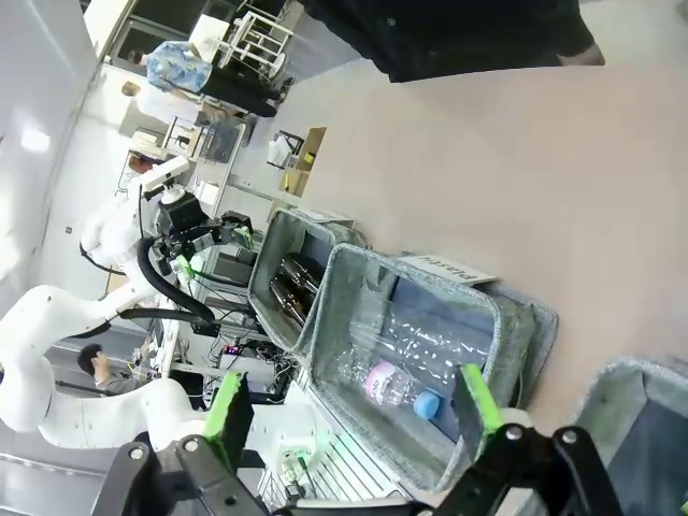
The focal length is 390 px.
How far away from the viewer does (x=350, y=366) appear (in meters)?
0.57

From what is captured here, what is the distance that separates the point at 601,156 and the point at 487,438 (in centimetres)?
38.8

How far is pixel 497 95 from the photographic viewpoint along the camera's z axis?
0.49 m

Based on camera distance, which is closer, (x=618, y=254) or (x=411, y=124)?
(x=618, y=254)

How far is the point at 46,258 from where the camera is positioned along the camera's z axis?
4174mm

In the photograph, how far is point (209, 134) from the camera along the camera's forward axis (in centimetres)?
214.3

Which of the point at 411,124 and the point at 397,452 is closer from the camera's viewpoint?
the point at 397,452

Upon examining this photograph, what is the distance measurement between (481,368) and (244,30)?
5026 mm

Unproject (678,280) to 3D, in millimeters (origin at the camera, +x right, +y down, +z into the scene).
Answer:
(308, 14, 261)

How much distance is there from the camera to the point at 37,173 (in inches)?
132.03

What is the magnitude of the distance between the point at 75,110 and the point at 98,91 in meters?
0.42

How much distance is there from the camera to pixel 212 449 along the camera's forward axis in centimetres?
9.6

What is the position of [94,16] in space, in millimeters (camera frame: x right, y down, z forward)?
(-3255, -3230, 3497)

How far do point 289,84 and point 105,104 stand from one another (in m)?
2.56

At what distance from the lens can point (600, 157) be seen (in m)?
0.35

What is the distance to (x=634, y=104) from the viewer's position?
0.32 meters

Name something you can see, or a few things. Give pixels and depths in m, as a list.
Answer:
- basket (634, 391): 0.264 m

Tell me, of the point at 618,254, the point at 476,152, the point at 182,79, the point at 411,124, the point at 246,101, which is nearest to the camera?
the point at 618,254
